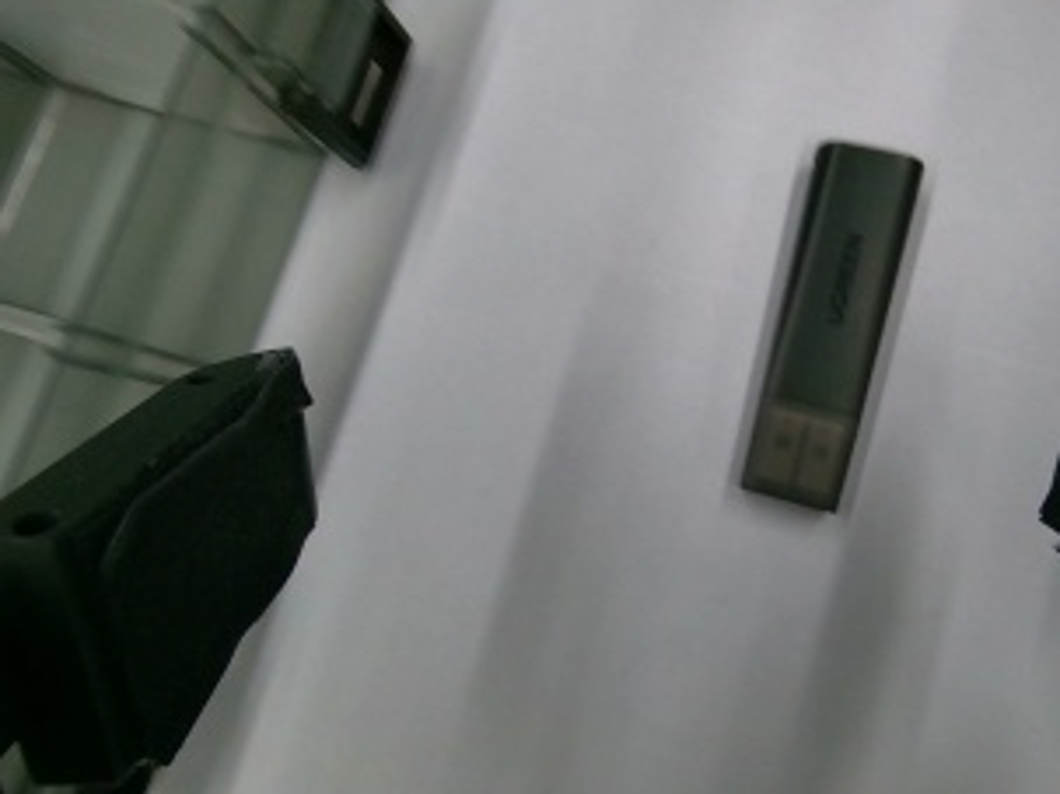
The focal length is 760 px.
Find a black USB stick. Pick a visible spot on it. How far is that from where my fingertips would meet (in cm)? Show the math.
Where the fingertips would meet: at (697, 387), depth ≈ 11.2 cm
Black USB stick: at (830, 327), depth ≈ 12.4 cm
Forward = object depth - fingertip depth = 12.4 - 11.2 = 1.2 cm
Right of the fingertips ≈ 2.3 cm
Down from the fingertips ≈ -1.0 cm
Total distance = √(forward² + right² + down²) = √(1.2² + 2.3² + (-1.0)²) = 2.8 cm
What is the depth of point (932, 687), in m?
0.122
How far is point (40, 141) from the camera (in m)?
0.153
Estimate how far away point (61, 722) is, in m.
0.059
